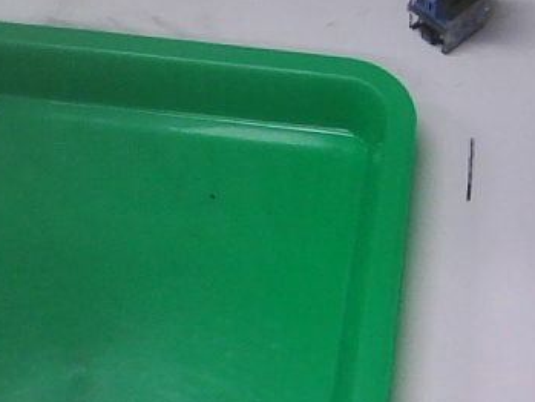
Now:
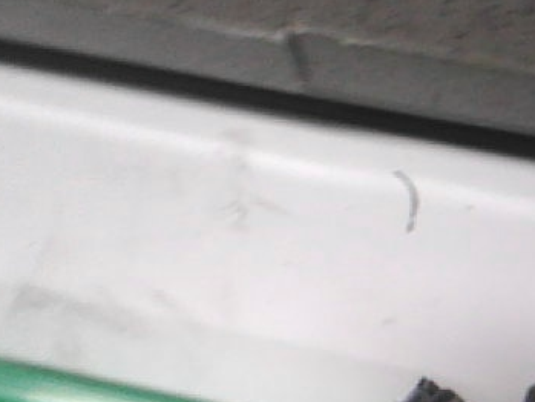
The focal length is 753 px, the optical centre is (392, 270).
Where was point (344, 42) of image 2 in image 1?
out of view
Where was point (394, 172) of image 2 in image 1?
out of view
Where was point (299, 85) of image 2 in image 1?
out of view
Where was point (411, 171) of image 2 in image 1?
out of view
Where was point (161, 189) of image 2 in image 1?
out of view
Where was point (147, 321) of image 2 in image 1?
[150, 31]
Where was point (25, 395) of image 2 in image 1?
[61, 48]
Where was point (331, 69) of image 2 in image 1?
out of view
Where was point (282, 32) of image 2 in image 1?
out of view
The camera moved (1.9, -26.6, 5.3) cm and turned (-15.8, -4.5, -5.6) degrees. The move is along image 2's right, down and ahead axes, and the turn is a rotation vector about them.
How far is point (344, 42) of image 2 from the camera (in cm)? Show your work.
Match in image 1: out of view, so can't triangulate
Depth by eye ≈ 23.7 cm
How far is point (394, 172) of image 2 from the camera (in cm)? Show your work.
Match in image 1: out of view, so can't triangulate
Depth by eye ≈ 32.5 cm
